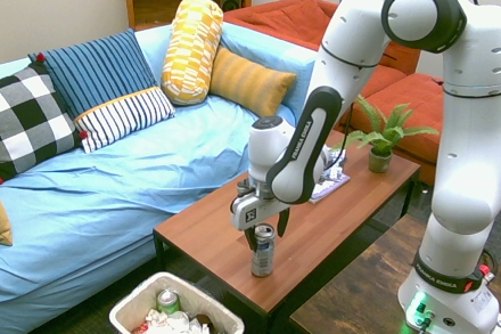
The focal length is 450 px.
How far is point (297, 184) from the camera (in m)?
0.871
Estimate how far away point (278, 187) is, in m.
0.888
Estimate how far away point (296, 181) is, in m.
0.870
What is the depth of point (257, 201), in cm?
104.0
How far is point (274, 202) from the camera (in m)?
1.080
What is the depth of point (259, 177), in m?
1.007
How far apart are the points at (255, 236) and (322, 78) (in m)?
0.455
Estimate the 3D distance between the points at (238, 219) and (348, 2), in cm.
51.4
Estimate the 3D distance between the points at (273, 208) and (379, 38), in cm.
48.0
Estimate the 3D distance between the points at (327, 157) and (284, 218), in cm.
24.3
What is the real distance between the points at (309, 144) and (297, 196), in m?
0.112
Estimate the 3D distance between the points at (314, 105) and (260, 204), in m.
0.329
